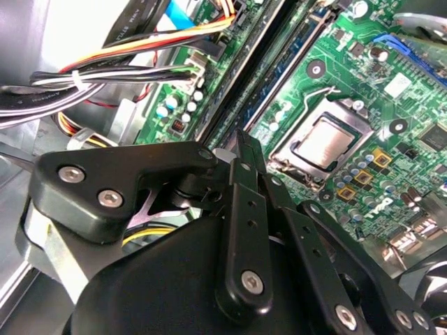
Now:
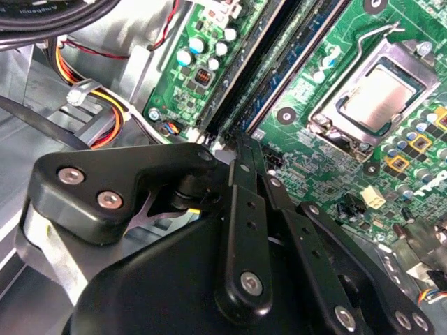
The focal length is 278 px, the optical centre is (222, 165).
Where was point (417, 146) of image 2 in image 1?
[360, 179]
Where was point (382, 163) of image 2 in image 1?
[334, 192]
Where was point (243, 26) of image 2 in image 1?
[210, 86]
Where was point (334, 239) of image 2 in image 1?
on the gripper
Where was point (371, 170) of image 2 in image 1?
[326, 197]
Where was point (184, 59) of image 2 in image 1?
[162, 113]
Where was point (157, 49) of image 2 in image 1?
[141, 100]
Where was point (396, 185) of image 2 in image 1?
[348, 209]
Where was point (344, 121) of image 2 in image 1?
[298, 160]
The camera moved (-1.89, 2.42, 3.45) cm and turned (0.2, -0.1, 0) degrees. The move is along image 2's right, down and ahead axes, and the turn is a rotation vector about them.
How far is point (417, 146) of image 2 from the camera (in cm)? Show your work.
Match in image 1: (360, 179)
Lens distortion: small
With the camera's turn undone = (360, 179) rotated by (-0.2, 0.1, 0) degrees = (361, 180)
Disparity in x = 361 - 417 = -56 px
Pixels from centre = 361 - 222 = 139 px
Depth = (focal length * move right - pixels from centre * move ahead) / disparity = (278 * (-1.89) - 139 * 3.45) / (-56) = (-525.42 - 479.55) / (-56) = -1004.97 / (-56) = 17.9 cm
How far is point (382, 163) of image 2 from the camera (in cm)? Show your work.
Match in image 1: (334, 192)
Lens distortion: small
With the camera's turn undone = (334, 192) rotated by (-0.2, 0.1, 0) degrees = (335, 193)
Disparity in x = 335 - 382 = -47 px
Pixels from centre = 335 - 222 = 113 px
Depth = (focal length * move right - pixels from centre * move ahead) / disparity = (278 * (-1.89) - 113 * 3.45) / (-47) = (-525.42 - 389.85) / (-47) = -915.27 / (-47) = 19.5 cm
